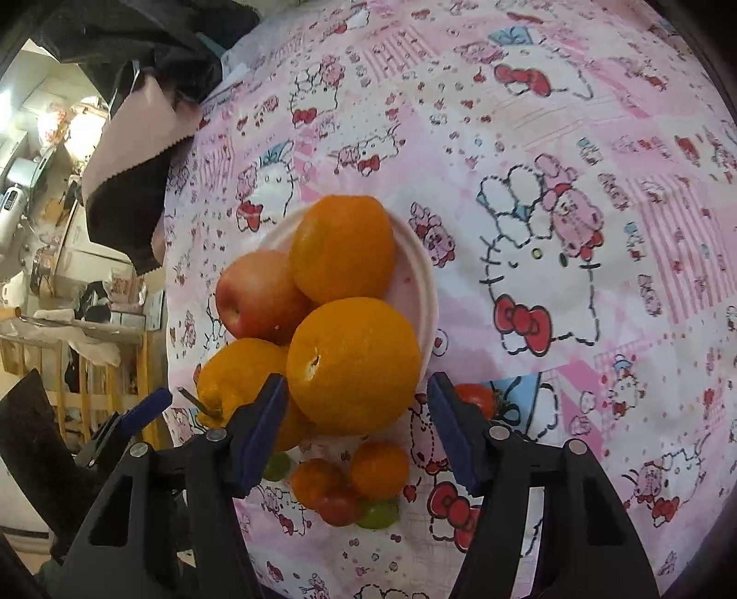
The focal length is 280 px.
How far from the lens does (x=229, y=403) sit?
5.35 inches

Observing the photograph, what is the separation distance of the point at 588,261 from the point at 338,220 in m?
0.166

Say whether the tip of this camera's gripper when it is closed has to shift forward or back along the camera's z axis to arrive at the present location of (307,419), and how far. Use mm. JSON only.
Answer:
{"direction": "forward", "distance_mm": 44}

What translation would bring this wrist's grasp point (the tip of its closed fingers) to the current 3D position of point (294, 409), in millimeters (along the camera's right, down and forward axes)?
(-39, 27, 33)

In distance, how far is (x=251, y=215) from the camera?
0.316 meters

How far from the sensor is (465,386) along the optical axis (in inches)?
6.32

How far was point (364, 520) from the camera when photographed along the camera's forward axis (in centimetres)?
16.5

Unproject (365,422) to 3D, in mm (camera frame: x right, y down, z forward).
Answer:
(4, 61, 140)

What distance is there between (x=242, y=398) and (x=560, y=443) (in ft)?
0.625

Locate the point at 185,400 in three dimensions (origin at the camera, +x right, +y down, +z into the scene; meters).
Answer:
(-0.225, 0.124, 0.311)

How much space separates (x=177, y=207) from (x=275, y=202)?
26.8 cm

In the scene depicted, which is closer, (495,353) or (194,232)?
(495,353)

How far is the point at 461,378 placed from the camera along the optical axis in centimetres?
17.6

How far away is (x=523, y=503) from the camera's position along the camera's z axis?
0.148 feet

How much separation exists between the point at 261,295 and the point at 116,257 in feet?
8.631

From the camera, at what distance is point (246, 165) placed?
13.85 inches

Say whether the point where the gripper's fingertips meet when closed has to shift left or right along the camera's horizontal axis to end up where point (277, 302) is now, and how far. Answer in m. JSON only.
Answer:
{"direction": "left", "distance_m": 0.057}

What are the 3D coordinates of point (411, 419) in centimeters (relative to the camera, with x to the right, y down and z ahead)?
(3.9, 8.0, 18.9)

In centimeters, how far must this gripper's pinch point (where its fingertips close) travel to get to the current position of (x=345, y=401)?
1.3

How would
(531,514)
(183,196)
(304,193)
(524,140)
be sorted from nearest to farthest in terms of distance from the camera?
(531,514) < (524,140) < (304,193) < (183,196)

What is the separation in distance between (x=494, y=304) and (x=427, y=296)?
0.154 ft

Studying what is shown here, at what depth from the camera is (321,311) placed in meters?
0.158

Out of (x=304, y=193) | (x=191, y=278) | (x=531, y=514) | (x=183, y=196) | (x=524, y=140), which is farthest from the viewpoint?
(x=183, y=196)

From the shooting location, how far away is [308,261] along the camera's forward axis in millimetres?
176

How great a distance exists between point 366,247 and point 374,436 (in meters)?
0.138

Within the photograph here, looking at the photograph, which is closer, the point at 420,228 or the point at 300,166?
the point at 420,228

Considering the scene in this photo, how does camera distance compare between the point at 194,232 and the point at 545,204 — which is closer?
the point at 545,204
